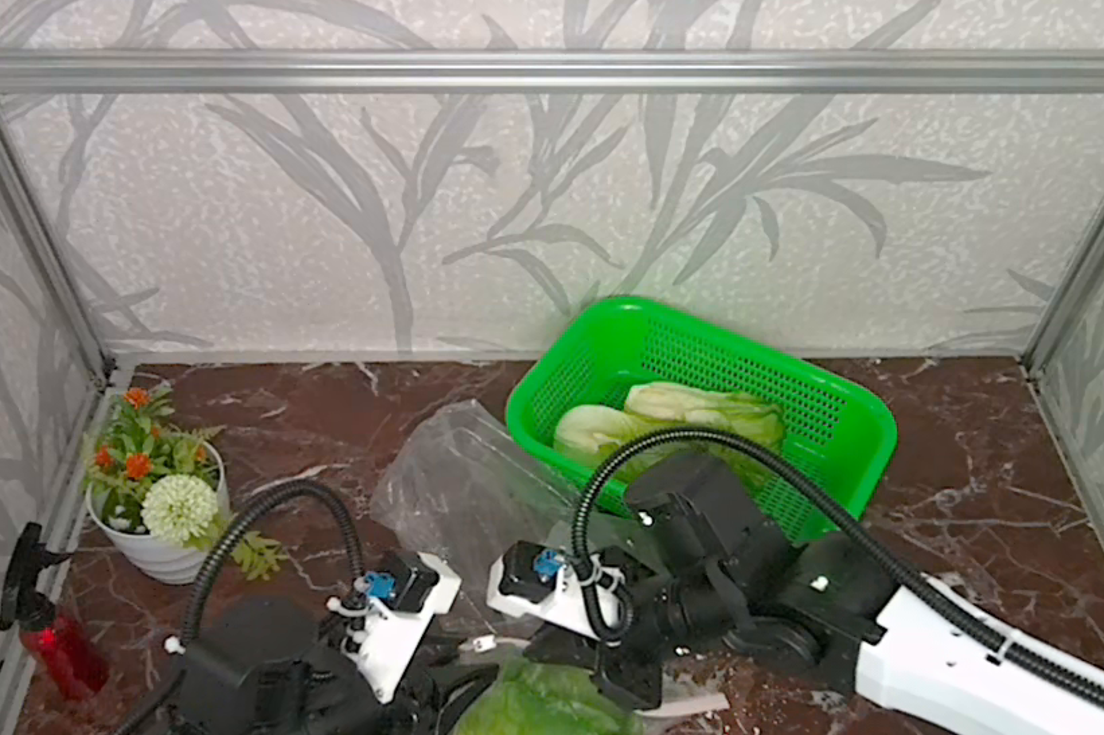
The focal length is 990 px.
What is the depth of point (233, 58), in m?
0.959
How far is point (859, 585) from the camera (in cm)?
54.8
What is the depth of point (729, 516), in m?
0.583
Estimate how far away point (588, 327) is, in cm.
116.4
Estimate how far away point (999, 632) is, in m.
0.510
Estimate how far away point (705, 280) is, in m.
1.189
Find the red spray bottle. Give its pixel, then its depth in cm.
(75, 667), 91.6 cm
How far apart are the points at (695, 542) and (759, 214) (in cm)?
63.8
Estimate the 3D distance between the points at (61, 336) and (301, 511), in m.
0.387
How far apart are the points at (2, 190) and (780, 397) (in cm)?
86.7
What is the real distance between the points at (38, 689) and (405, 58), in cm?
70.5
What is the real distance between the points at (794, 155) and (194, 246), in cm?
68.0
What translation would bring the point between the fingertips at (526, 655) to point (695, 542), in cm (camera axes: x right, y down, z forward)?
10.2, -9.8, -14.4
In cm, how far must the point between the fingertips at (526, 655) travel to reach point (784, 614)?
24.7
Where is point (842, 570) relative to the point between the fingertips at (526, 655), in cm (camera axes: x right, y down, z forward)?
17.8, -8.6, -18.2
